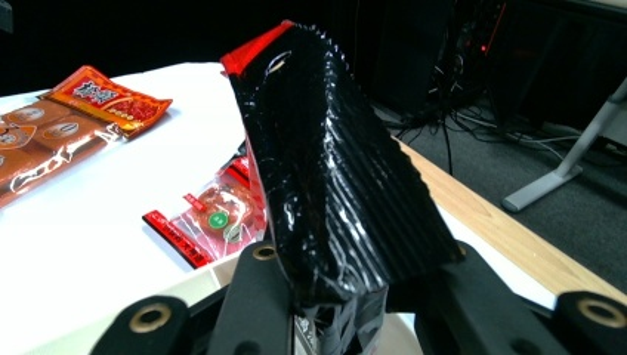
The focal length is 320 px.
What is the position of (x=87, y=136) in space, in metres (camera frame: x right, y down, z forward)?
(-0.270, -0.049, 0.384)

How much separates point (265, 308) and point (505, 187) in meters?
1.581

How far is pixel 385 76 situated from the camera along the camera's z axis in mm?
1591

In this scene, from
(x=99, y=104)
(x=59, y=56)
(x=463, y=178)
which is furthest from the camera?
(x=463, y=178)

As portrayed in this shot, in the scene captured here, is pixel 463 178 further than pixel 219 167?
Yes

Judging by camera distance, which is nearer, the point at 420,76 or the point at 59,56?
the point at 59,56

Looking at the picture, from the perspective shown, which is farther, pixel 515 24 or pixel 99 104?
pixel 515 24

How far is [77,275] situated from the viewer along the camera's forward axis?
0.264 m

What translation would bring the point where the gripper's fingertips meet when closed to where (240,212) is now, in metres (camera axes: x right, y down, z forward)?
(-0.077, 0.026, 0.188)

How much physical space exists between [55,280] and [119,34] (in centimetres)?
101.7

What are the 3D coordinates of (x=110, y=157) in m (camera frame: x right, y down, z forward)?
(-0.241, -0.024, 0.379)

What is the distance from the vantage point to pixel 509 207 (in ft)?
4.211

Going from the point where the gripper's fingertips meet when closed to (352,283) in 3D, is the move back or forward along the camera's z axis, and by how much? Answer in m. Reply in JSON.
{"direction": "back", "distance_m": 0.056}

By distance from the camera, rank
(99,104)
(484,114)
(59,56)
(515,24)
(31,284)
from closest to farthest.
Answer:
(31,284), (99,104), (59,56), (515,24), (484,114)

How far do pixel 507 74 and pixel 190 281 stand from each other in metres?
1.855

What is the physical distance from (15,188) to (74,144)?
72mm

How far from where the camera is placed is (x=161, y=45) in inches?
44.16

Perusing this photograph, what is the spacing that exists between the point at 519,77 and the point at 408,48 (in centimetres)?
51.2

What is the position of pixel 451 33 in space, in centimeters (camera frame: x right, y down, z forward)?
(66.5, -69.1, 153.2)

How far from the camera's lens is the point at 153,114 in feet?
1.438

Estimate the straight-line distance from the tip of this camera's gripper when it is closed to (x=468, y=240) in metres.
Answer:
0.250

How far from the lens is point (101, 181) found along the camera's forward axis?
1.146 ft

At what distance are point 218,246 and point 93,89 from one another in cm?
37.3

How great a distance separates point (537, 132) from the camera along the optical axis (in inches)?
67.45

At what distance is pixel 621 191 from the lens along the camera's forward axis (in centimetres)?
141.2

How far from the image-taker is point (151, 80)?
0.528m

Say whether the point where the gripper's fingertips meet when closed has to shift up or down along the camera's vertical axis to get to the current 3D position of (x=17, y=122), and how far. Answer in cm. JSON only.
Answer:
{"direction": "up", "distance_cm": 7.4}
